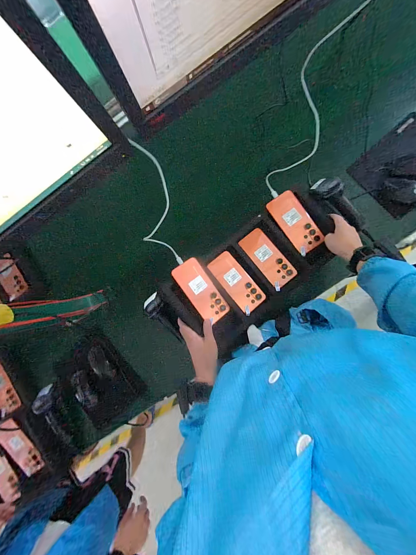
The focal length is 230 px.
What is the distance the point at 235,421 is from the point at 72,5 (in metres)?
0.40

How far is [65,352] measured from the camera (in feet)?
2.19

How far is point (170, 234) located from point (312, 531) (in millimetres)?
520

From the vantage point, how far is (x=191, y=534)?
216mm

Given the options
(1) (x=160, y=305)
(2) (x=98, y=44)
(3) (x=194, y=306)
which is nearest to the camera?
(2) (x=98, y=44)

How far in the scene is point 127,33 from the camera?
0.534 ft

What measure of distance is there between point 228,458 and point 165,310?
402 millimetres

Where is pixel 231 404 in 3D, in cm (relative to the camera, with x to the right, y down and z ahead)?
(3.2, 17.4, 31.8)

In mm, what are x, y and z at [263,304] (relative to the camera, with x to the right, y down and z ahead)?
(145, 72, 610)

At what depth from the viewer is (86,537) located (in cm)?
60.4

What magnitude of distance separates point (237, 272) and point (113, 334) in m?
0.42

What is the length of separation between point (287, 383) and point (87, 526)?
76.1 cm

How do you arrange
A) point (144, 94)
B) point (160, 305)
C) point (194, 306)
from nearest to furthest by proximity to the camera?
point (144, 94)
point (194, 306)
point (160, 305)

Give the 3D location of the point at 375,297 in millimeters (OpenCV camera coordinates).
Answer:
(309, 36, 433)

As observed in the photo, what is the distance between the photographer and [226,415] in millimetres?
308

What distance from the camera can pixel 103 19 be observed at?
147mm

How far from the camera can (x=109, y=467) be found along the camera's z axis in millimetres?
811

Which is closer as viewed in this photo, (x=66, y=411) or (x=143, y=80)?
(x=143, y=80)

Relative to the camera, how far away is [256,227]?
0.64 meters

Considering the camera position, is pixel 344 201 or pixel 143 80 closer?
pixel 143 80

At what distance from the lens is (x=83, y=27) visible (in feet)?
0.47

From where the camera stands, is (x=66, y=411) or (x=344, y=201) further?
(x=66, y=411)

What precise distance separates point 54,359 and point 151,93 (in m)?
0.74
